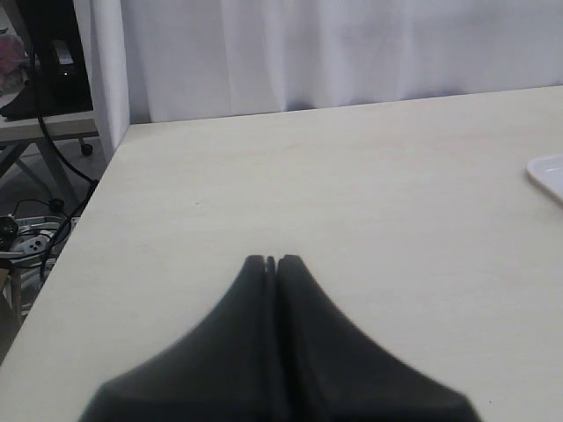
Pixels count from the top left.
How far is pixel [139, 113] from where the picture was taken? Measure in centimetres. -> 69.2 cm
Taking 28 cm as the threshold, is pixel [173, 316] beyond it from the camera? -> yes
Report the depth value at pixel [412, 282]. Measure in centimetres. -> 35.6 cm
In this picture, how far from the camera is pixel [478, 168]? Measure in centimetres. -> 49.3 cm
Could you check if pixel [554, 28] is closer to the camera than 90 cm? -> yes
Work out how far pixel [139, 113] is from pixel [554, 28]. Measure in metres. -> 0.630 m
